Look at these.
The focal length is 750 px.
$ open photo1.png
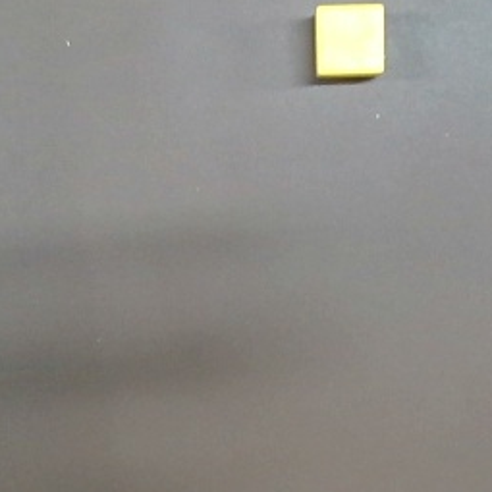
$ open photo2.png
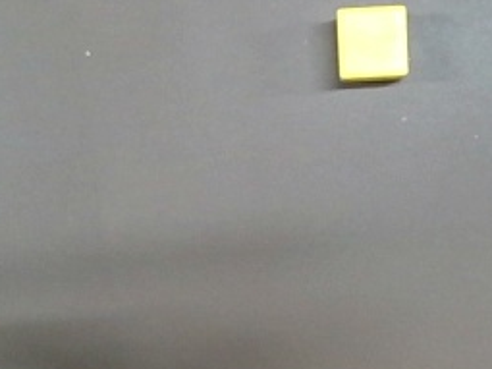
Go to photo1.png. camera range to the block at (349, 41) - 55.7 cm.
